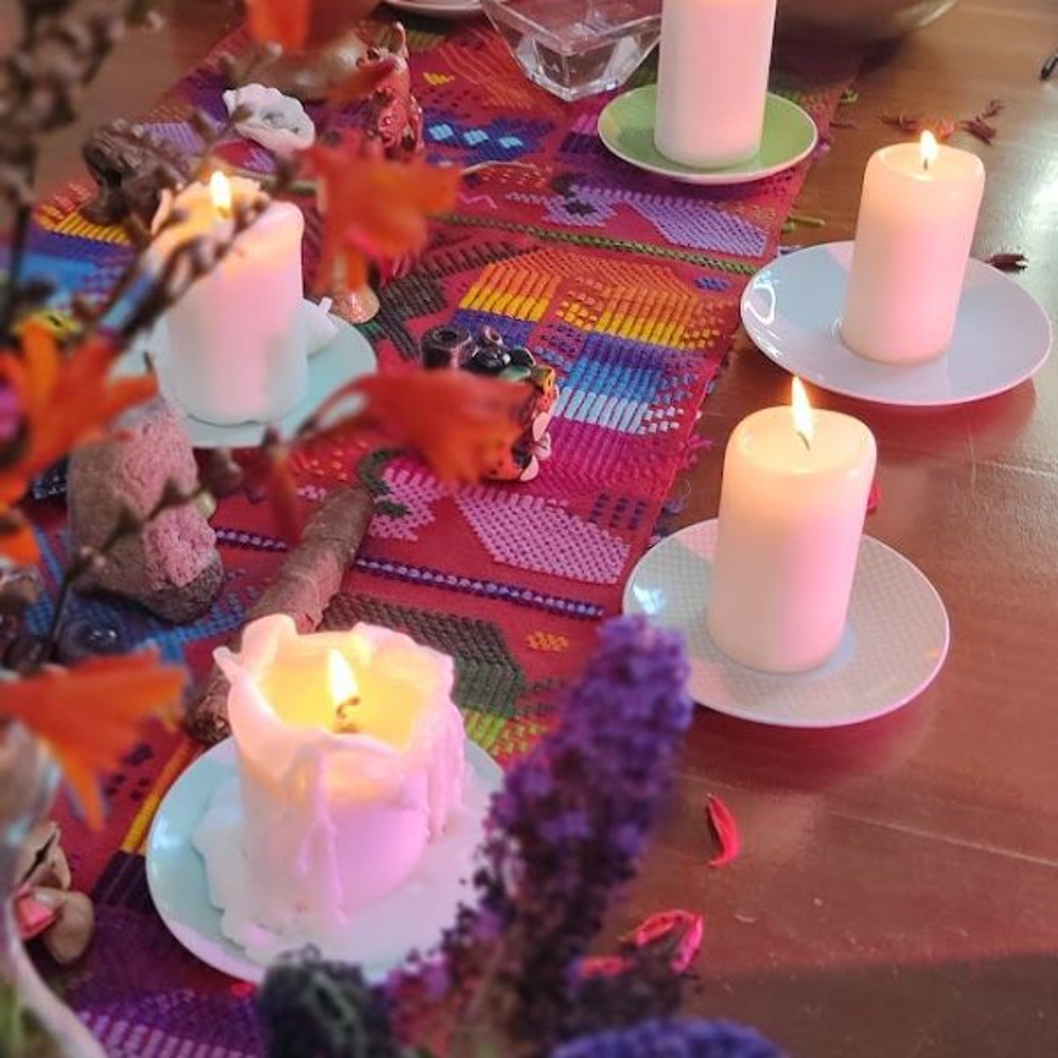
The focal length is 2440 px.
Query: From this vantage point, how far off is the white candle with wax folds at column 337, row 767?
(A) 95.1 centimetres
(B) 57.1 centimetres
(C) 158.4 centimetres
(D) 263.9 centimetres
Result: A
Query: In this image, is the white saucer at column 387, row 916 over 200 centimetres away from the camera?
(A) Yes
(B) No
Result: B
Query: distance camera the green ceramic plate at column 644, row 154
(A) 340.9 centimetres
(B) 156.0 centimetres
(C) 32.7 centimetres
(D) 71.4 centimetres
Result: B
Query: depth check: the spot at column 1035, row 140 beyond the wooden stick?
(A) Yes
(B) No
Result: A
